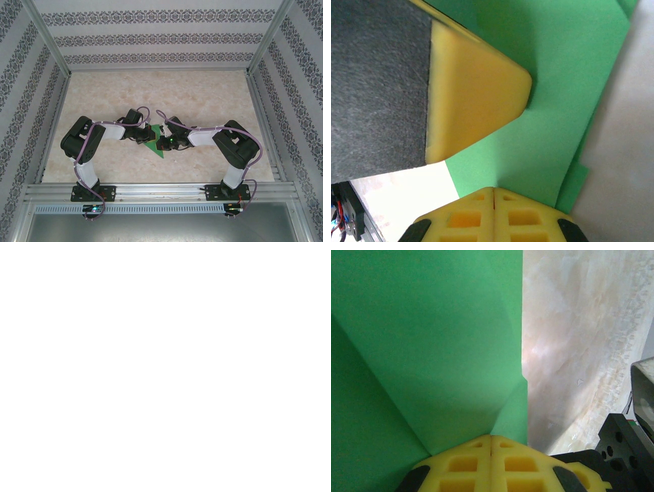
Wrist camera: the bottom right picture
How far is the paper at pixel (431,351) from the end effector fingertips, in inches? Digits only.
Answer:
2
